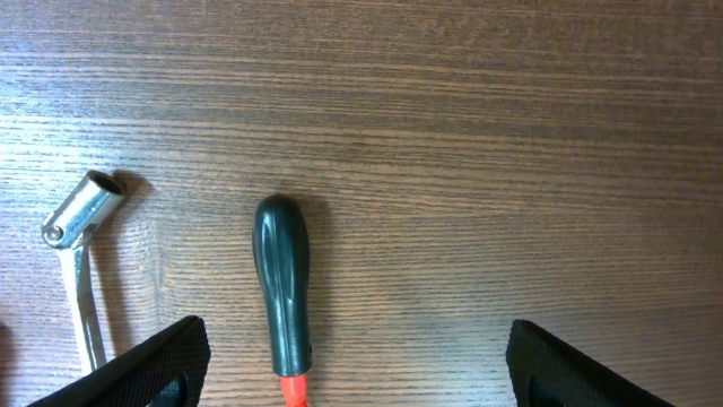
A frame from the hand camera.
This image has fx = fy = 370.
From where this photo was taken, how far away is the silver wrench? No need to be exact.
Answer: It's 0.15 m away.
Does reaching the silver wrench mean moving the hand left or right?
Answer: left
